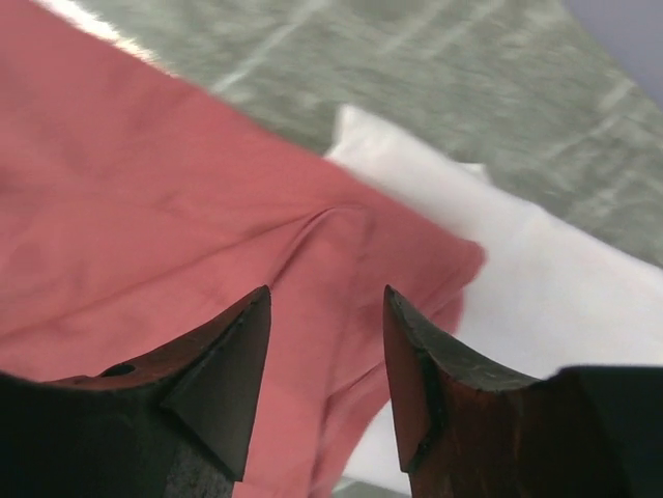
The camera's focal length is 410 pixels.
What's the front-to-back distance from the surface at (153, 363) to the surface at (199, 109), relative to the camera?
roughly 0.128 m
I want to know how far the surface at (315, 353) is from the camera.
roughly 0.224 m
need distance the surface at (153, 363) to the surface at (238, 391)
roughly 0.021 m
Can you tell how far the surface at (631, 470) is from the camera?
roughly 0.029 m
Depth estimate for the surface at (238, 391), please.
roughly 0.092 m
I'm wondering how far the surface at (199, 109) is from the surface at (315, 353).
roughly 0.142 m
